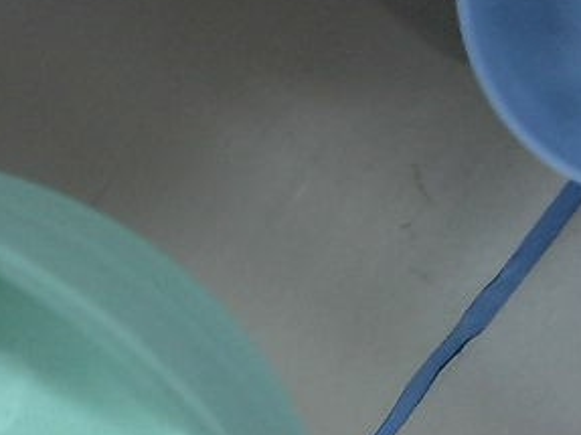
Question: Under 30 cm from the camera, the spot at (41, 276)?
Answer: yes

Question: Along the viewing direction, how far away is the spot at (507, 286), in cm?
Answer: 38 cm

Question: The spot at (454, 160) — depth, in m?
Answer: 0.37 m

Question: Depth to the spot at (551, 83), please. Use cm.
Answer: 33 cm

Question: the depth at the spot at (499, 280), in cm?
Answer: 38 cm

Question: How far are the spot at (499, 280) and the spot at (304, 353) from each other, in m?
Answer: 0.08 m

